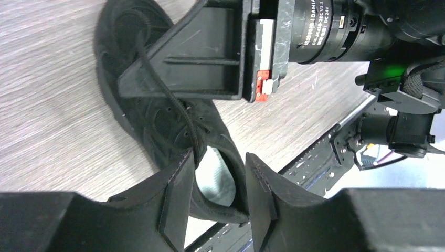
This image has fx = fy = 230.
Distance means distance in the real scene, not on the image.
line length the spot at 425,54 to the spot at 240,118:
0.230 m
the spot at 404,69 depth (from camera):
0.173 m
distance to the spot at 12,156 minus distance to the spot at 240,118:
-0.124 m
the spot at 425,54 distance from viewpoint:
0.162 m
